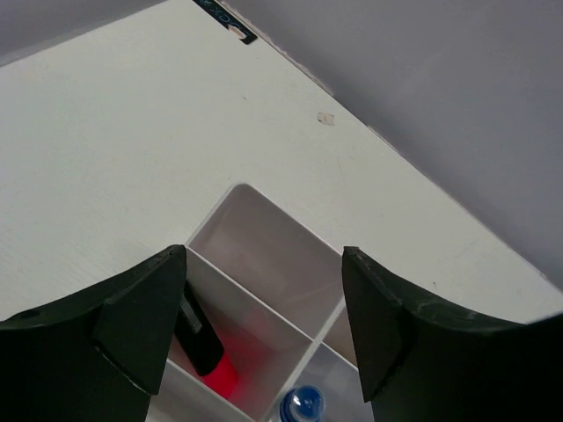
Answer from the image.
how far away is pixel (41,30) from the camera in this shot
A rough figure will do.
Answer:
~15 inches
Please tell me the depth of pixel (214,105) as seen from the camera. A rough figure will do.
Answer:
~16 inches
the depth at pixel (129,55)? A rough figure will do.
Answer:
~15 inches
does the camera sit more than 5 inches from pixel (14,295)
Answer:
Yes
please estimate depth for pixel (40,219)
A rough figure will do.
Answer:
~11 inches
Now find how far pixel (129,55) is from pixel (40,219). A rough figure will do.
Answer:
~9 inches
